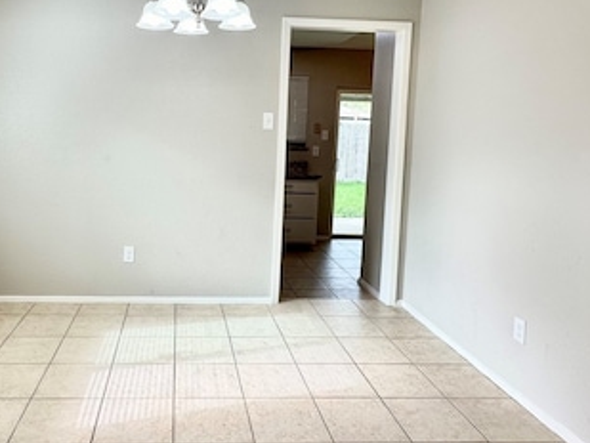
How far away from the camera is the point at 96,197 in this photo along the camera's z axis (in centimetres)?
341

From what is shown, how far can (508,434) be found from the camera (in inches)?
101

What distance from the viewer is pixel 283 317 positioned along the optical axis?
365 centimetres

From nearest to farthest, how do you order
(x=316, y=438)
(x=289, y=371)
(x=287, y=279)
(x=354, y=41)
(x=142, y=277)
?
(x=316, y=438) → (x=289, y=371) → (x=142, y=277) → (x=287, y=279) → (x=354, y=41)

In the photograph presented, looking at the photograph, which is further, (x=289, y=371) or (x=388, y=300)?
(x=388, y=300)

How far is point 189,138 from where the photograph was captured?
3.47 meters

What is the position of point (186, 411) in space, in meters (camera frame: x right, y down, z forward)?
(-0.52, 0.86, 2.41)

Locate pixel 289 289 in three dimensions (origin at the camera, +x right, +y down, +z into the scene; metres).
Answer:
(-0.09, 0.53, 4.31)

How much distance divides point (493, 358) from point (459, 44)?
71.0 inches

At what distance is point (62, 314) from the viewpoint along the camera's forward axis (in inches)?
132

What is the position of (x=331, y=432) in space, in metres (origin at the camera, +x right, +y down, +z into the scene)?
(0.13, 0.90, 2.40)

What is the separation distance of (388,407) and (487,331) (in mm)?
776

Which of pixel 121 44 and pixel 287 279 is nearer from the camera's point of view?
pixel 121 44

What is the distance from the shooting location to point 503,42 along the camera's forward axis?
2818 mm

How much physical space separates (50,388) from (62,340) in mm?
553

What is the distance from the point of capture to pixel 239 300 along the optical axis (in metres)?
3.82

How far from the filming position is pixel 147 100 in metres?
3.35

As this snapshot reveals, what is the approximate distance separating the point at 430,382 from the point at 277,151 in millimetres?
1704

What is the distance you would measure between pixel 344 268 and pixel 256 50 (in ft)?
8.05

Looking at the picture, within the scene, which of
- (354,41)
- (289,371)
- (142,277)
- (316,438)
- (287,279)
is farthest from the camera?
(354,41)

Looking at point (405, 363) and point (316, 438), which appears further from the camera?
point (405, 363)

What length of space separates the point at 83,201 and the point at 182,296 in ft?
3.29

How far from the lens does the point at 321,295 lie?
4.23 meters
